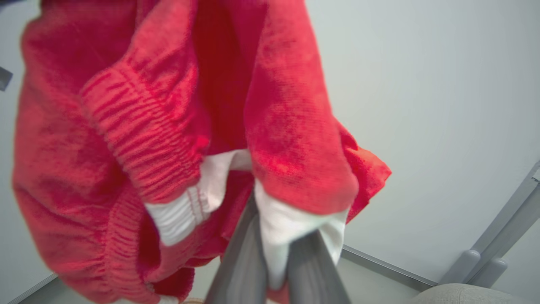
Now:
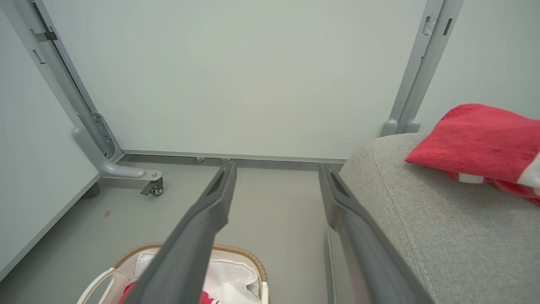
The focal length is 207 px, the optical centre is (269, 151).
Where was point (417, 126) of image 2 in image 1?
[503, 267]
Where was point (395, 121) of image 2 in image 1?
[477, 253]
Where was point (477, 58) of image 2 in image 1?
out of view
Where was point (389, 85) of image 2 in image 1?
[480, 215]
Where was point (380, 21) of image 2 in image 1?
[486, 153]
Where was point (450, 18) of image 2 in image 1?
out of view
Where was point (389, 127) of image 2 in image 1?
[469, 257]
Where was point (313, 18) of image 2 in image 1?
[413, 132]
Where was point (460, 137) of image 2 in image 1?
out of view
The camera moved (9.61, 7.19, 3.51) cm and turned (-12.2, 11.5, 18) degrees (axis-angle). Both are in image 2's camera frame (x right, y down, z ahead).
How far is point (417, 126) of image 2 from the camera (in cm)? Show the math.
Same point in image 1: (503, 267)
Lens distortion: too large to triangulate
Depth by eye ~ 61.5 cm
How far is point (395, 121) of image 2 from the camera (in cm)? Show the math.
Same point in image 1: (477, 253)
Lens distortion: too large to triangulate
Depth by eye ~ 61.1 cm
